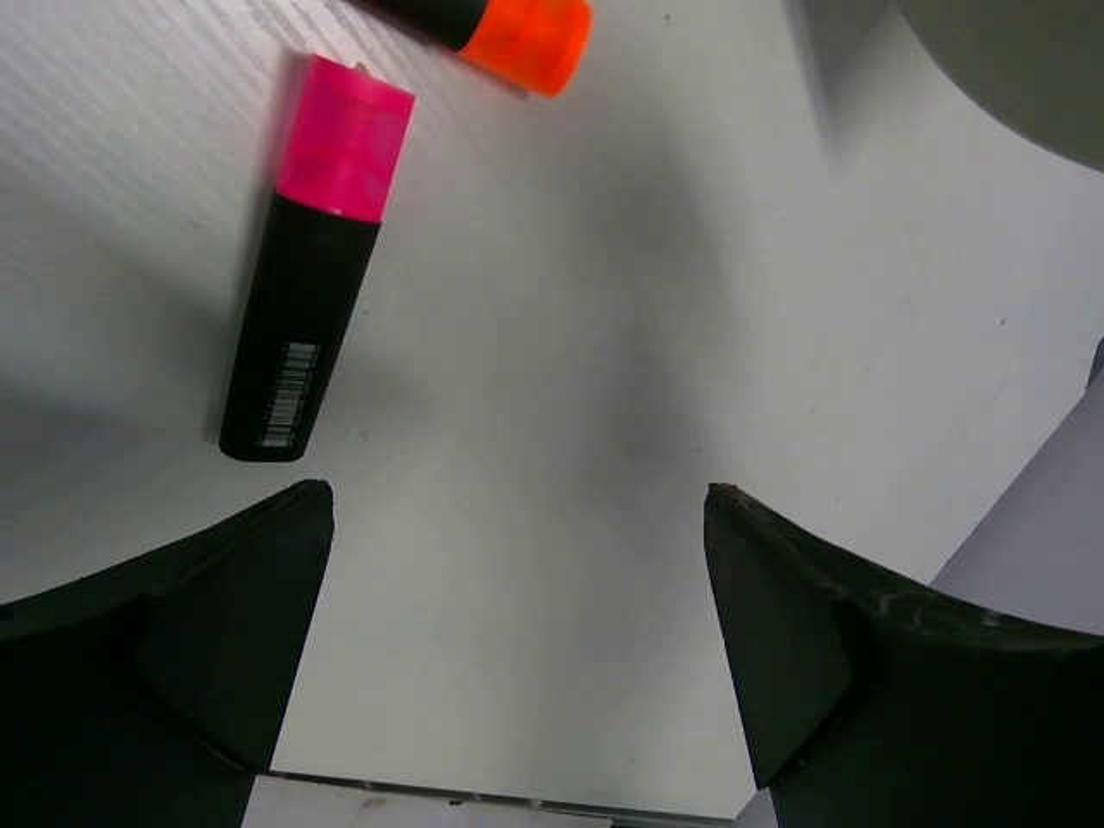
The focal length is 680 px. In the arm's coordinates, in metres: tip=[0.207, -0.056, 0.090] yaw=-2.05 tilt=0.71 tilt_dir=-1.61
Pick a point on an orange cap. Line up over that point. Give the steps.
Orange cap: pixel (526, 42)
Spot straight below the gripper: (357, 355)
Gap right in the picture ≈ 0.052 m
Gap up in the picture ≈ 0.081 m
Picture right, in the arm's axes = (cos(yaw), sin(yaw)) = (cos(-2.05), sin(-2.05)) = (-0.461, -0.887)
Picture up, in the arm's axes = (-sin(yaw), cos(yaw)) = (0.887, -0.461)
Move = gap right × picture right + gap up × picture up = 0.052 × (-0.461, -0.887) + 0.081 × (0.887, -0.461) = (0.048, -0.083) m
New position = tip + move = (0.207, -0.056) + (0.048, -0.083) = (0.255, -0.139) m
Length of the move = √(0.048² + (-0.083)²) = 0.096 m
Lined up before the move (within 0.02 m)? 0.096 ≥ 0.02, so no
